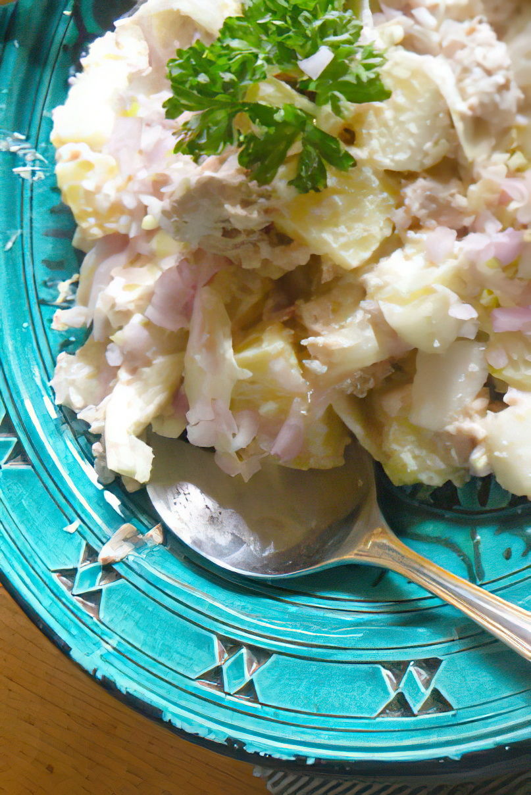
the sliced potato at pixel [404, 118] - width: 0.027 m
the boiled potato chunk at pixel [281, 394] measured length: 0.038 m
the boiled potato chunk at pixel [281, 394] observed depth: 0.254 m
